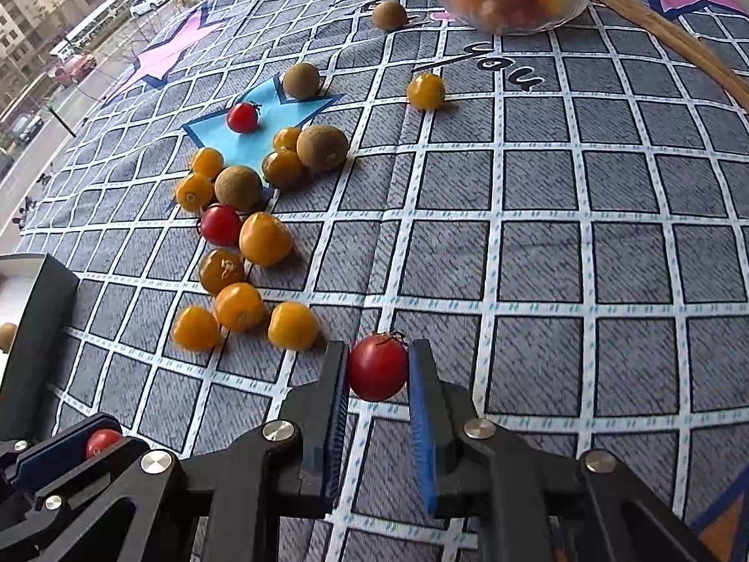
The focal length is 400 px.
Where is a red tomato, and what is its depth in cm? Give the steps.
Pixel: (376, 371)
Opposite edges: (377, 333), (377, 401)
Apparent size = 401 - 333 = 68 px
Physical size ≈ 2.0 cm
Distance = focal length · physical size / apparent size = 400 · 2.0 / 68 = 11.8 cm
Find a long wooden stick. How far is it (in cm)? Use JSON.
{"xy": [678, 37], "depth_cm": 18.6}
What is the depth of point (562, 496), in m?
0.062
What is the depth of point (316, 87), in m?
0.252
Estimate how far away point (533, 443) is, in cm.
11.6
